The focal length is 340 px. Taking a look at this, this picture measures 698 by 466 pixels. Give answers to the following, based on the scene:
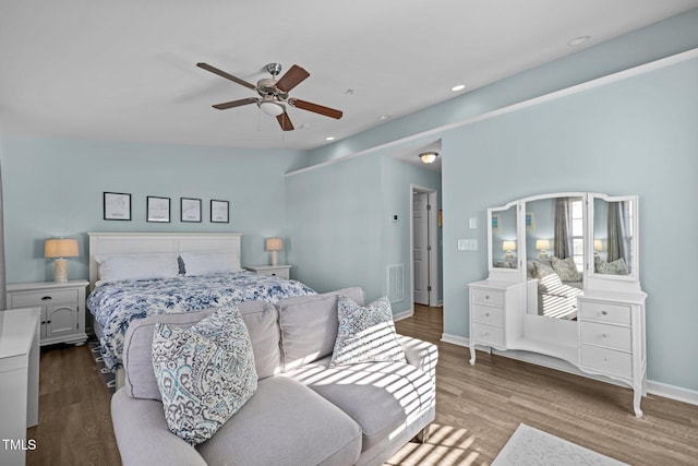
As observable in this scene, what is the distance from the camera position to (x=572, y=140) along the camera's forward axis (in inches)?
120

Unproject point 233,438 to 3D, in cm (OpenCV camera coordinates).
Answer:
(-46, 82, 134)

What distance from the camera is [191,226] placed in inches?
213

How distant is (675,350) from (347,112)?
394cm

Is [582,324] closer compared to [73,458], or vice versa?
[73,458]

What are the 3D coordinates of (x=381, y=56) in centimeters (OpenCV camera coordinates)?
(28, -156, 296)

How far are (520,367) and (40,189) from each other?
591 centimetres

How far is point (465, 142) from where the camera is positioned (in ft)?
12.6

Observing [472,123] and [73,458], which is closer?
[73,458]

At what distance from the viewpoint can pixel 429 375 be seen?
2084 millimetres

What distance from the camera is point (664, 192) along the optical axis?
2600 millimetres

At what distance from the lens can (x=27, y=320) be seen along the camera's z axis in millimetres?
2133

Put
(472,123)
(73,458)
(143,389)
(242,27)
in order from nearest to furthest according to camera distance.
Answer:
(143,389)
(73,458)
(242,27)
(472,123)

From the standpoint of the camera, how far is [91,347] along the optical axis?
3.87 meters

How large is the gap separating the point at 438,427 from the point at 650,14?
11.8ft

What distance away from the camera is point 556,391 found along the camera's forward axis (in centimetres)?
269

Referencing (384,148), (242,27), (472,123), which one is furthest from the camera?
(384,148)

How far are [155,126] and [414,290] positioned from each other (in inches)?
189

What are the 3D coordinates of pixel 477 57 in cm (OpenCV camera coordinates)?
(119, -164, 313)

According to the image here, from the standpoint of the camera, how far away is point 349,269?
5238mm

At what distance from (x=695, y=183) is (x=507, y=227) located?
137 centimetres

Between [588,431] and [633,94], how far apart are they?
8.47 feet

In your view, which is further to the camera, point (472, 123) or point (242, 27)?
point (472, 123)
